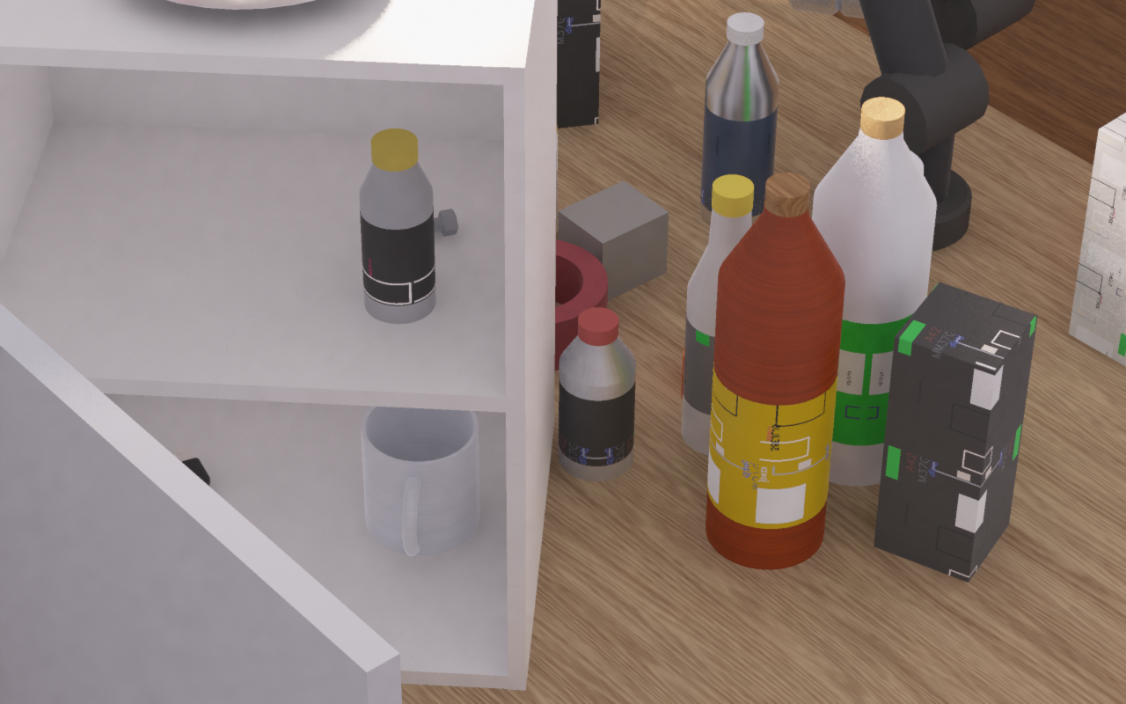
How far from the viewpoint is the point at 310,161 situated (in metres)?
2.037

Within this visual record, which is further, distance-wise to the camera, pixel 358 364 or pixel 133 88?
pixel 133 88

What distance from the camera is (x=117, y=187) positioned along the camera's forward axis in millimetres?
2010

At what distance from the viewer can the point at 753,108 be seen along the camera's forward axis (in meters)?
2.342

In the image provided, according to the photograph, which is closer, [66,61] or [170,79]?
[66,61]

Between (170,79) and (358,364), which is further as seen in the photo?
(170,79)

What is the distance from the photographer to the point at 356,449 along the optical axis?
2.174m

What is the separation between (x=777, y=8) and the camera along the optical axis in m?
2.702

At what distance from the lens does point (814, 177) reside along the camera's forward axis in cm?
248.4

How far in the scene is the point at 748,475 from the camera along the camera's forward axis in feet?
6.689

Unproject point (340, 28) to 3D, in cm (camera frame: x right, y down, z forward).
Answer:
(-13.2, -19.3, 170.8)

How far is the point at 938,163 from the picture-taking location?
7.760 feet

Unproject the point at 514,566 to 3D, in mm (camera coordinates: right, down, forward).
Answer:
(-33, 144, 1920)

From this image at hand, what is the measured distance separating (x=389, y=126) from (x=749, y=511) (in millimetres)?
379

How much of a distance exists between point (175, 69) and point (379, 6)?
130 millimetres

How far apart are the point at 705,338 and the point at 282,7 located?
1.712 feet

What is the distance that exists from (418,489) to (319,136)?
265 millimetres
